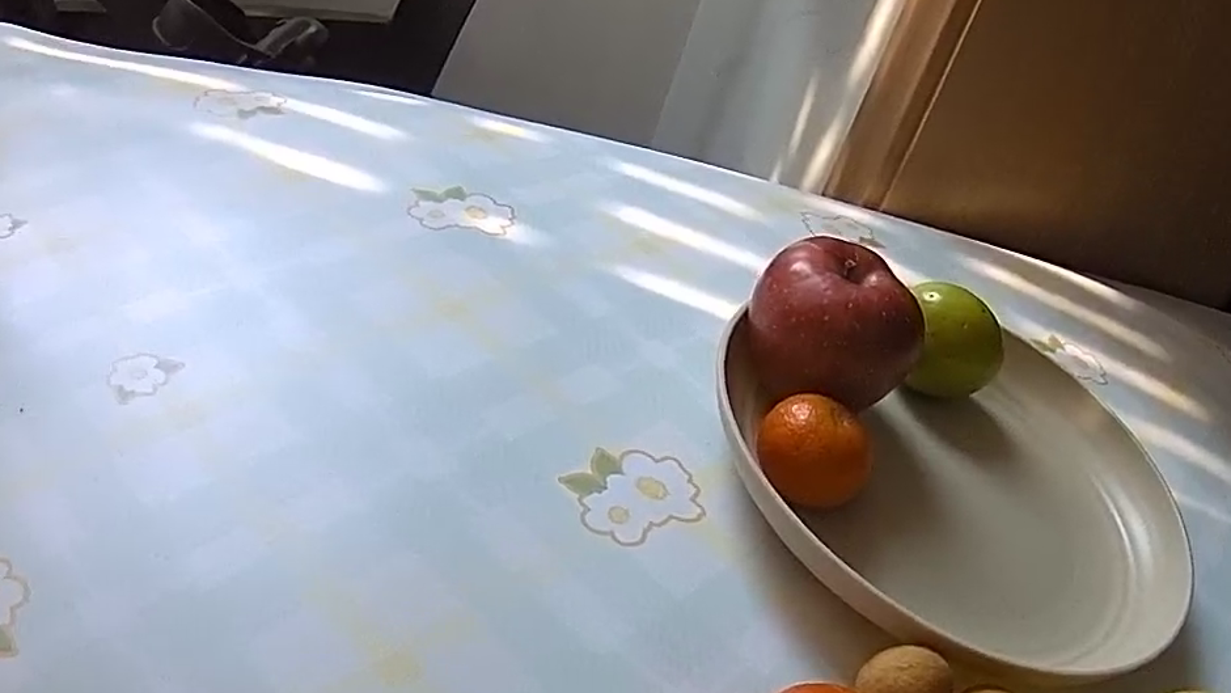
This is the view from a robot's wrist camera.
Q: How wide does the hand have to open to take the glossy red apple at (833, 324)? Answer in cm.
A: 6.1 cm.
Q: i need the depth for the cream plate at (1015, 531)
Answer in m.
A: 0.342 m.
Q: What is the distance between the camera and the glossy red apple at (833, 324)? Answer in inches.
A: 12.2 in.
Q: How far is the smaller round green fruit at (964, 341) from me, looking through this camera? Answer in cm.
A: 36.2 cm.
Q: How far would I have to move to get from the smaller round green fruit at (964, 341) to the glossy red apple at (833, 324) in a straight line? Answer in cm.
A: 8.4 cm.
